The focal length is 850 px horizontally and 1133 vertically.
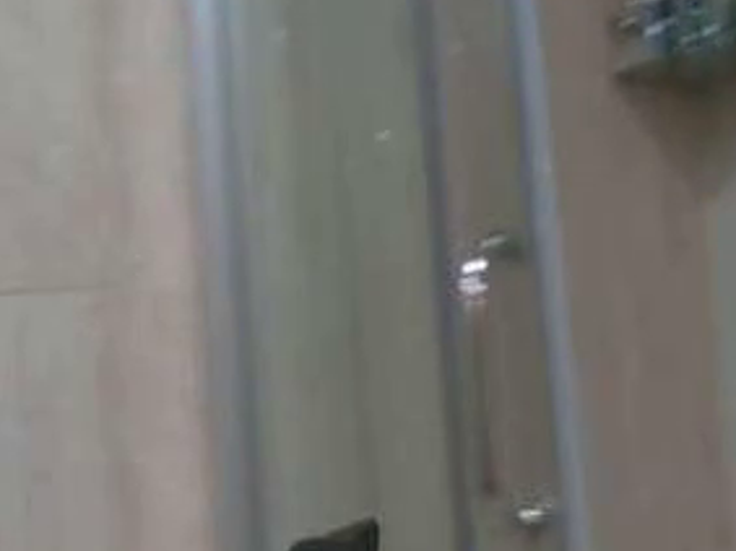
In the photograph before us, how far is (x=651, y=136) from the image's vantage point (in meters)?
1.243

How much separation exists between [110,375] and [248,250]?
6.28 inches

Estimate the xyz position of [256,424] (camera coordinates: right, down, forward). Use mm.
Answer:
(-107, 115, 905)

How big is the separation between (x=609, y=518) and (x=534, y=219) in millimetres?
634

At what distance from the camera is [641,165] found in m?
1.229

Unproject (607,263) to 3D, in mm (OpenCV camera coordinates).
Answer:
(342, -13, 1158)

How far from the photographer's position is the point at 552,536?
0.548 meters

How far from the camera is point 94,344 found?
0.877m

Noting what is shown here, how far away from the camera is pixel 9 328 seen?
84.5 cm

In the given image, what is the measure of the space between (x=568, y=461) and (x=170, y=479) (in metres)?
0.477

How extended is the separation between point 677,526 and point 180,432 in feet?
2.321

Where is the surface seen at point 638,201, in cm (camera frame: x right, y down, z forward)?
(40.9, -8.4, 121.9)

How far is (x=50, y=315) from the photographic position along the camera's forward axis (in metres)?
0.863

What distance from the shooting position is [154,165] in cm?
92.1

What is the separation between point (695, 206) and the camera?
1266mm

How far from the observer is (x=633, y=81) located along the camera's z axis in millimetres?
1233

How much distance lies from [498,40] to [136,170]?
17.92 inches

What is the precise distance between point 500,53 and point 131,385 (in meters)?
0.479
